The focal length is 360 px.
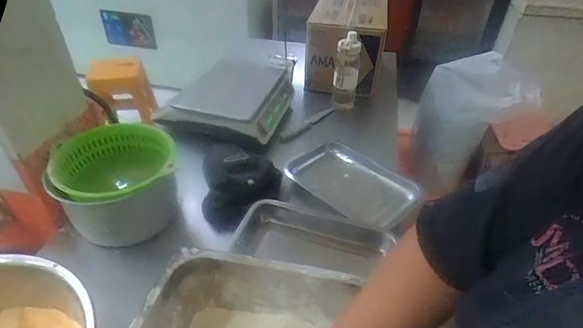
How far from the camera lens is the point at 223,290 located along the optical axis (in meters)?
0.582

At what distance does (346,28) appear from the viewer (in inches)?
43.40

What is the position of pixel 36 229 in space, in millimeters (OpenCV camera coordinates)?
(-558, 144, 794)

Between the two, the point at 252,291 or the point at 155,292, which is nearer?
the point at 155,292

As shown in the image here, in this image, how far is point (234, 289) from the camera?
0.574 m

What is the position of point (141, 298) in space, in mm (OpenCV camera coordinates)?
(-306, 275, 743)

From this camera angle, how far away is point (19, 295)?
674 mm

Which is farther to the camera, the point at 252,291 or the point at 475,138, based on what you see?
the point at 475,138

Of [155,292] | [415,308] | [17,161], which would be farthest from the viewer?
[17,161]

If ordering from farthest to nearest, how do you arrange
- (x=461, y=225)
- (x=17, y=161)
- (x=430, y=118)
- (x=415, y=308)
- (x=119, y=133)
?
(x=430, y=118) → (x=119, y=133) → (x=17, y=161) → (x=415, y=308) → (x=461, y=225)

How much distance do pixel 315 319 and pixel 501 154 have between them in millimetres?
1093

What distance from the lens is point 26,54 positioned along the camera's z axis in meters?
0.705

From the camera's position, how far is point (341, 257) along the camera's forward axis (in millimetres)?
741

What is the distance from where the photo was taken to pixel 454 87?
4.521ft

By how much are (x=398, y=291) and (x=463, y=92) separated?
1.182m

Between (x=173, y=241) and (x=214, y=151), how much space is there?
1.009 feet

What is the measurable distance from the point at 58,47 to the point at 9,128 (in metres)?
0.187

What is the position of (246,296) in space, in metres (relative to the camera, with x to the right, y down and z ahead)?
(-0.072, 0.211, 0.578)

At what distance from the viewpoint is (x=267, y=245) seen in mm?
781

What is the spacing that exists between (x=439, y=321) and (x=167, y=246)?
583 mm

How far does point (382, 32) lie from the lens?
3.770 feet

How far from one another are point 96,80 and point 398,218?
2.115 meters
